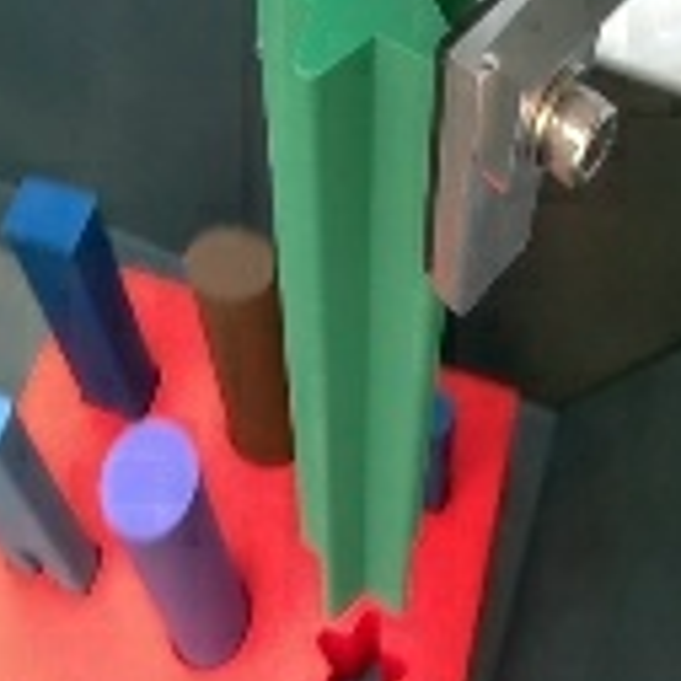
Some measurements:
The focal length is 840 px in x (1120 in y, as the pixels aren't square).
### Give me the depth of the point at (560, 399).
approx. 43.6 cm

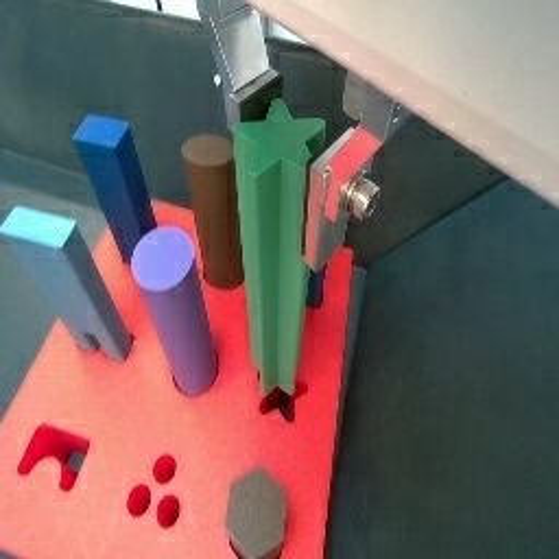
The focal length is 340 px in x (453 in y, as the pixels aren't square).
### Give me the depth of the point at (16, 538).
approx. 20.5 cm

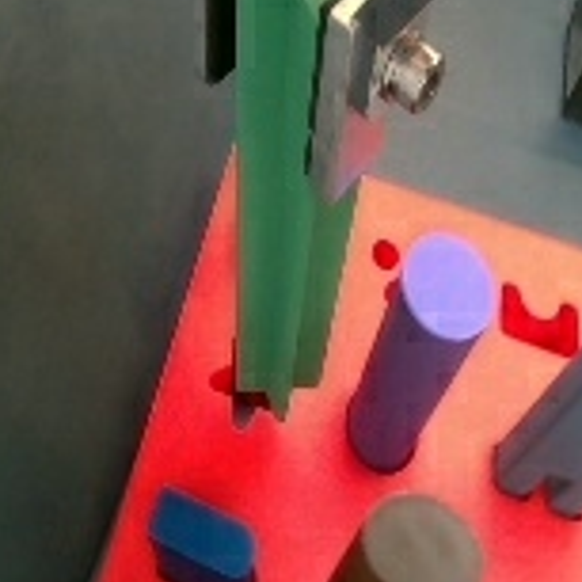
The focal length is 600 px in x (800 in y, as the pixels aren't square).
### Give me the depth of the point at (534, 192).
approx. 42.9 cm

